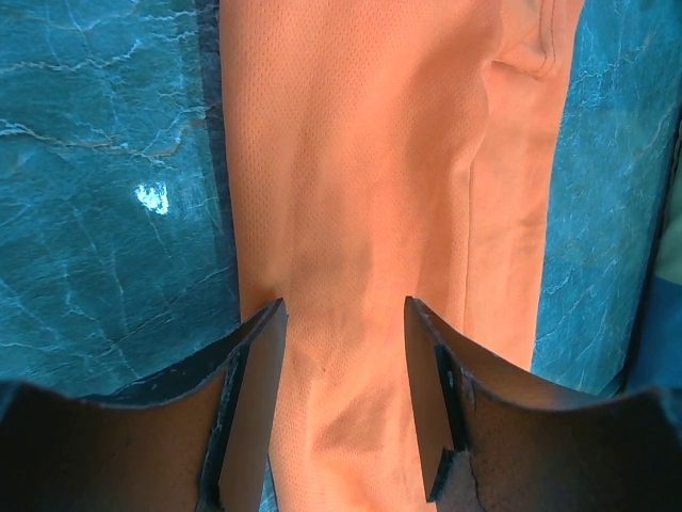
| the spot at pixel column 385, row 320 distance from viewpoint | 18.9 cm |
| the spot at pixel column 245, row 335 z distance from camera | 10.6 cm |
| the spot at pixel column 265, row 317 observed depth | 12.2 cm |
| distance camera to the spot at pixel column 15, row 155 | 9.5 cm |
| deeper object, the spot at pixel column 500, row 181 vs the spot at pixel column 338, row 463 | the spot at pixel column 500, row 181 |
| true distance the spot at pixel column 15, row 155 to the spot at pixel column 552, row 196 | 29.4 cm |
| the spot at pixel column 385, row 320 / the spot at pixel column 338, row 463 distance | 6.8 cm |
| depth to the spot at pixel column 552, row 196 | 28.9 cm |
